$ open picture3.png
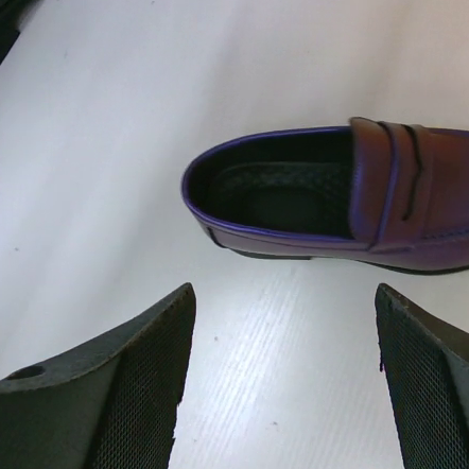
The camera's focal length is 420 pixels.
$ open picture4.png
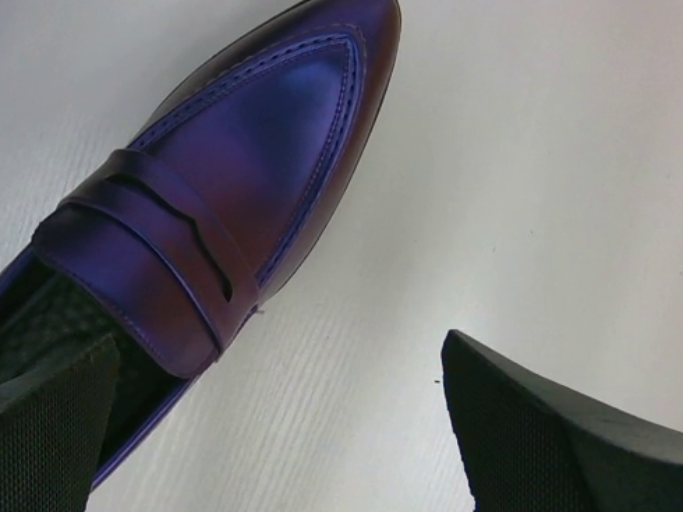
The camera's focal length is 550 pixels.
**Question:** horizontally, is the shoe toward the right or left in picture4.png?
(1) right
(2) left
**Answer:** (2)

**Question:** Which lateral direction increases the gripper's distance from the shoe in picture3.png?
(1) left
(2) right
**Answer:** (1)

